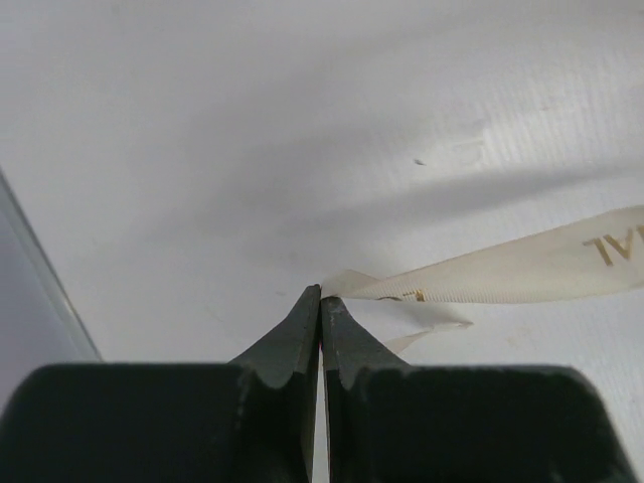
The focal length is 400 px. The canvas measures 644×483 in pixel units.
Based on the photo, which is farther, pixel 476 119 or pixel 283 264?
pixel 283 264

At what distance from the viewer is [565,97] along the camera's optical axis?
0.217m

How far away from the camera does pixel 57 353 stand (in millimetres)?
373

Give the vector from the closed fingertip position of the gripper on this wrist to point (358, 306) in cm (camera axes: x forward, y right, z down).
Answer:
(12.6, 2.6, 2.4)

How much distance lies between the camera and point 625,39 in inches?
8.08

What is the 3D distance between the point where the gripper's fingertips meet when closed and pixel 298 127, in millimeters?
139

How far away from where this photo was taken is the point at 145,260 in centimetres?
29.9

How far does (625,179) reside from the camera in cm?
22.3

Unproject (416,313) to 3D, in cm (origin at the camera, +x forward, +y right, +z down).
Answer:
(26.9, 6.2, 4.5)

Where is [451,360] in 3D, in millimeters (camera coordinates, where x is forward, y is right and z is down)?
(273, 88, 78)

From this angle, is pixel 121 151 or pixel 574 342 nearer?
pixel 574 342

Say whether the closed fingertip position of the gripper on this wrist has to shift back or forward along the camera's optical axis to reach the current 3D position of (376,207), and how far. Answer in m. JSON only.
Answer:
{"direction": "forward", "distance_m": 0.105}

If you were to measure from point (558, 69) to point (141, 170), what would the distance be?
27.1cm

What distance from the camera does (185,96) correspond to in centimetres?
25.9

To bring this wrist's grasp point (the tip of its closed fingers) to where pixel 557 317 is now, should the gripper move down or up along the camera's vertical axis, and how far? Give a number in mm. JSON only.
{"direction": "down", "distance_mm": 27}

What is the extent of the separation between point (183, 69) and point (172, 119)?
33 millimetres

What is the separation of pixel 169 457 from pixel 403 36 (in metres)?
0.246

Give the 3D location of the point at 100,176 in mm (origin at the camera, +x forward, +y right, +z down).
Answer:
(288, -165, -52)

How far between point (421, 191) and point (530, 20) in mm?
108

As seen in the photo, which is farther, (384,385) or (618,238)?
(618,238)

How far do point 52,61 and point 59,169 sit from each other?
2.92 inches

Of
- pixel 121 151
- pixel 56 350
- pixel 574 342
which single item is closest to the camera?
pixel 574 342

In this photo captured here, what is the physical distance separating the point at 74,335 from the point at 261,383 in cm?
40.5

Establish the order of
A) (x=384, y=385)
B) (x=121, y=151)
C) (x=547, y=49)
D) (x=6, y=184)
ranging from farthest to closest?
1. (x=6, y=184)
2. (x=121, y=151)
3. (x=547, y=49)
4. (x=384, y=385)

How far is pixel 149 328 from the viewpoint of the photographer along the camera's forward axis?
1.036 feet

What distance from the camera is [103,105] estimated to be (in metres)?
0.272

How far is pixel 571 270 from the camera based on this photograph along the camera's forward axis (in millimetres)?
242
